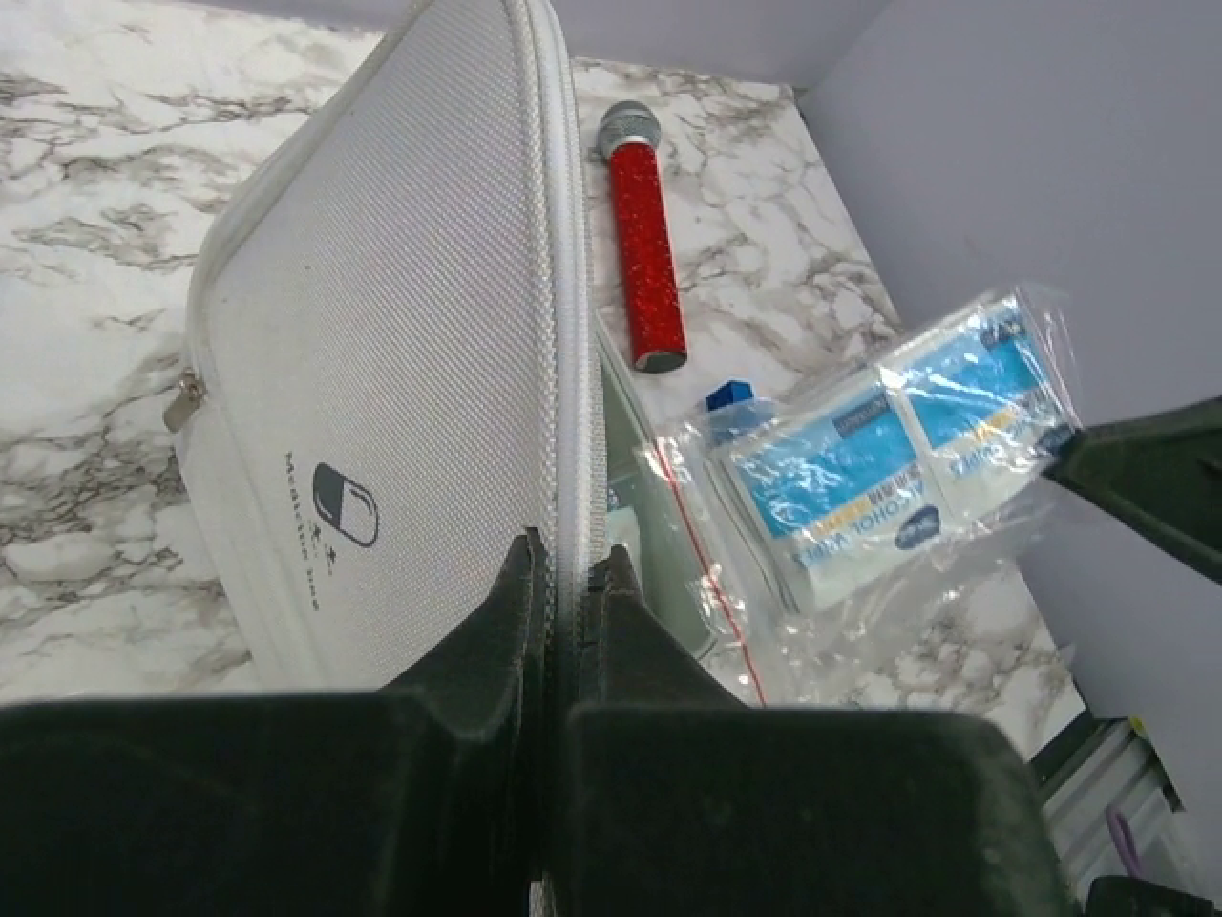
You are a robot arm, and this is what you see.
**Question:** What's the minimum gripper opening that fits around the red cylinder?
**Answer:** Approx. 1.5 inches.

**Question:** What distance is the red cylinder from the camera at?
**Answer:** Approx. 21.6 inches.

